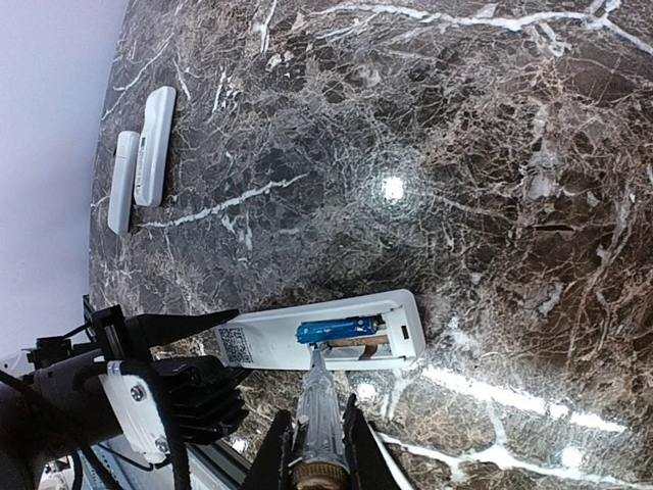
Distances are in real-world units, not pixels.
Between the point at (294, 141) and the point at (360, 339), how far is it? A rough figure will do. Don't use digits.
five inches

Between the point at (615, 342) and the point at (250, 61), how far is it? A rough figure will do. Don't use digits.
twelve inches

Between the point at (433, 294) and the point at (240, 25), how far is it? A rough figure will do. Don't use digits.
eleven inches

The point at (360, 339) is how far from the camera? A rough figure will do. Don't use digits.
seven inches

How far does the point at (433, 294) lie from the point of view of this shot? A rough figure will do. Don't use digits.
seven inches

